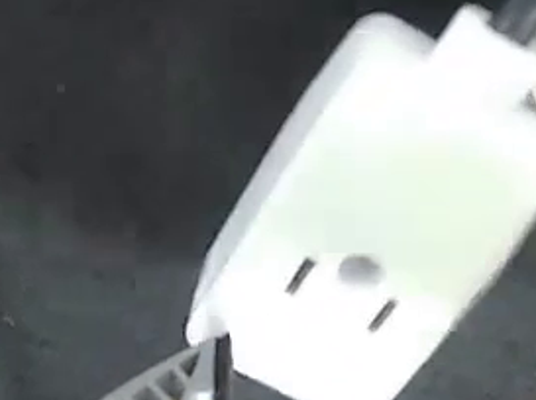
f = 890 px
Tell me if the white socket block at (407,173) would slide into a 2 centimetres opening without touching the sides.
Nope.
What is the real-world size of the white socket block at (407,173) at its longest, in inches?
Approx. 2 inches.
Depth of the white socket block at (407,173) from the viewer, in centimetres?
Approx. 11 centimetres.
